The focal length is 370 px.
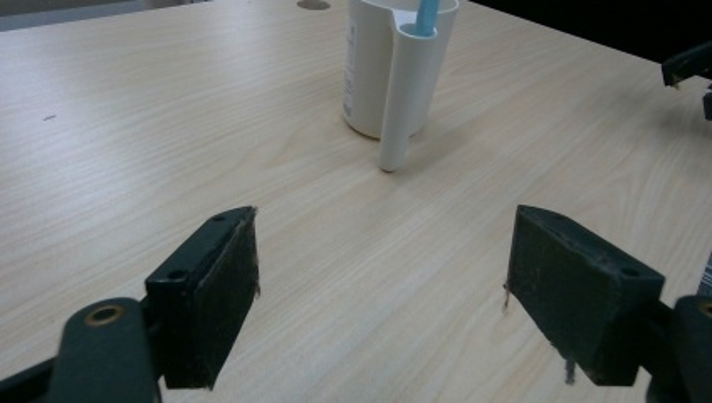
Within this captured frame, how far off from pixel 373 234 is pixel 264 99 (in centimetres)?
17.4

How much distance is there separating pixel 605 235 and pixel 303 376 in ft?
0.688

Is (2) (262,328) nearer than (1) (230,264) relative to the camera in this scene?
No

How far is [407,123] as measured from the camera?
0.232 m

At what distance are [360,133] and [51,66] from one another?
0.291 meters

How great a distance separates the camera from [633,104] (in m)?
0.387

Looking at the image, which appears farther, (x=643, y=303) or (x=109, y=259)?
(x=109, y=259)

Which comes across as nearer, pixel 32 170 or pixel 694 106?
pixel 32 170

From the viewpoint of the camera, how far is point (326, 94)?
337 mm

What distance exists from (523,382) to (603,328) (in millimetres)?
116

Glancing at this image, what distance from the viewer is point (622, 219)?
0.822ft

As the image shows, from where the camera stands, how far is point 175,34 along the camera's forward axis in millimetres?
408

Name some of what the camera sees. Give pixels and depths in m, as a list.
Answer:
- blue-handled toothbrush [429,19]: 0.188 m

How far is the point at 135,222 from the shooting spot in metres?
0.208

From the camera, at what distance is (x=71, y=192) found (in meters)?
0.220

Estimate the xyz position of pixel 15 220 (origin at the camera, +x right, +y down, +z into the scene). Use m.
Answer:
(-0.189, 0.011, 0.201)

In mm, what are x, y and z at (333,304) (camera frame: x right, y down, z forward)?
(-11, 52, 183)

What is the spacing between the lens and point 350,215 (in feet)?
0.751
